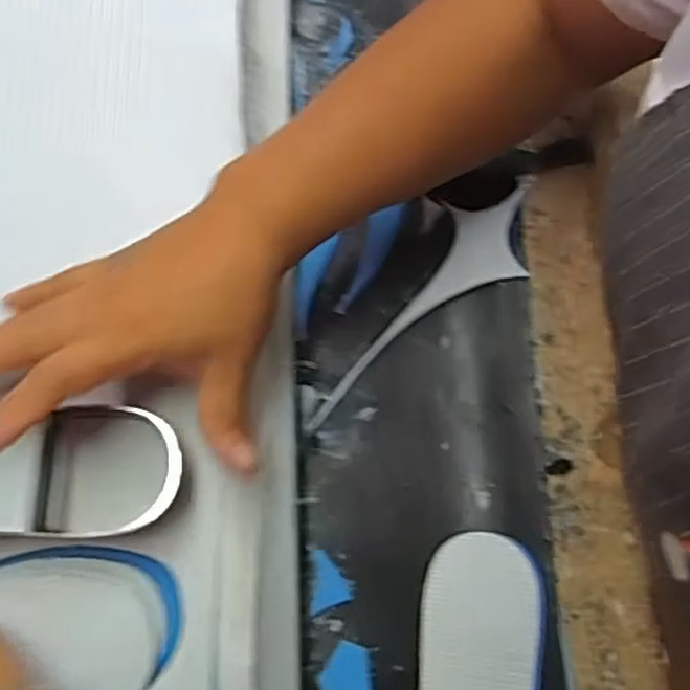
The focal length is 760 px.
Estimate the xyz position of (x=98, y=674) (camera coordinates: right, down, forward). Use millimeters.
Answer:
(-116, 156, 373)

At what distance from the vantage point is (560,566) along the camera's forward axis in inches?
16.30

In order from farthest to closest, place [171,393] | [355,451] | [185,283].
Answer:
[355,451]
[171,393]
[185,283]

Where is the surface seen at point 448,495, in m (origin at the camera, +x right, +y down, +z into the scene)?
(0.060, 0.086, 0.437)

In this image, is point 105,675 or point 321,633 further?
point 321,633

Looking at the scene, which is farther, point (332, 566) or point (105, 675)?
point (332, 566)

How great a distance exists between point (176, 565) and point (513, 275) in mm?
250

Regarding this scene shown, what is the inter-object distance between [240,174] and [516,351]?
0.637 feet

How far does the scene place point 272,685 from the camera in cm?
36.6

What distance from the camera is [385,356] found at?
462 mm

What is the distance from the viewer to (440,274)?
467mm

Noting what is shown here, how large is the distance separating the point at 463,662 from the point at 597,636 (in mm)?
73

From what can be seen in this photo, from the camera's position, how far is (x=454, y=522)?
43.2 cm

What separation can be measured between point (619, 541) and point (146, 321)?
279 mm

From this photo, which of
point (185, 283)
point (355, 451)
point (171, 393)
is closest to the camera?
point (185, 283)

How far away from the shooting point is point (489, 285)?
46.1 cm

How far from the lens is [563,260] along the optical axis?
46.4 cm

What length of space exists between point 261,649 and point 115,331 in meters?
0.17

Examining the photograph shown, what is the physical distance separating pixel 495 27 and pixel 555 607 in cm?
30.0

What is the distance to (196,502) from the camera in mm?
391

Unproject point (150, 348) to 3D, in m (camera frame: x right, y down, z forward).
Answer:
(-0.088, 0.001, 0.349)

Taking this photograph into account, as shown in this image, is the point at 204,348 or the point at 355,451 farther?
the point at 355,451

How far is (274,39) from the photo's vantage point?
1.605 feet
